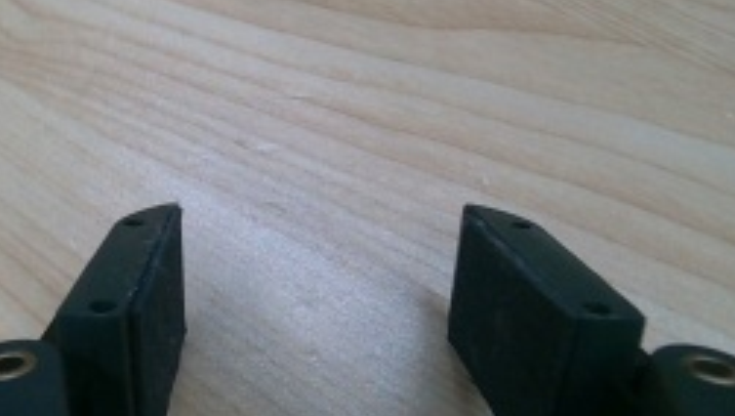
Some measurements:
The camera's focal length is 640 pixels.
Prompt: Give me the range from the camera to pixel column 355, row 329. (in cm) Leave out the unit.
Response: 11.0

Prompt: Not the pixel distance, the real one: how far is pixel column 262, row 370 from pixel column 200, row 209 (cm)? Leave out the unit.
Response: 3.4

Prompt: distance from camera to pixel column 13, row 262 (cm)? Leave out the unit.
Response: 10.8

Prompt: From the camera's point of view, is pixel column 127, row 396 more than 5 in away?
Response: no

